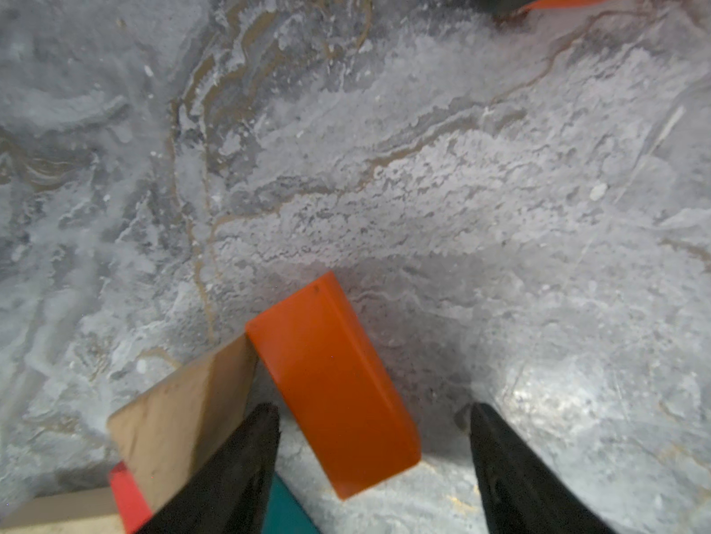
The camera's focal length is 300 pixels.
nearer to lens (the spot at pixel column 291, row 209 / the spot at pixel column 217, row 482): The spot at pixel column 217, row 482.
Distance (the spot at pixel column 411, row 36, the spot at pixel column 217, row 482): 12.1cm.
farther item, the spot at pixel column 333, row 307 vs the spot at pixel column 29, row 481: The spot at pixel column 29, row 481.
